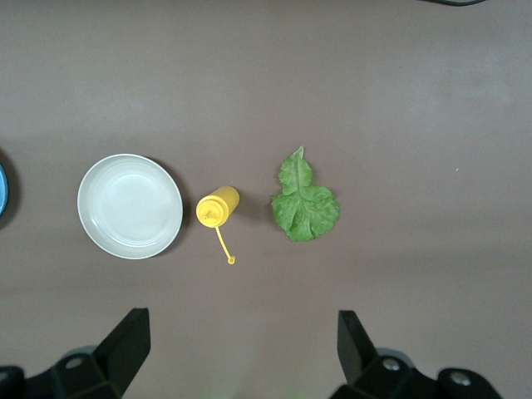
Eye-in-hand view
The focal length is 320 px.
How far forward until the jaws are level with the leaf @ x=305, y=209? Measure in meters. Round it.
Moving straight along its axis, the tool tip reaches the level of the leaf @ x=305, y=209 after 0.42 meters.
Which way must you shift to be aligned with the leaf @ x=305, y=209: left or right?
In the photo, the leaf @ x=305, y=209 is found to the right of the gripper.
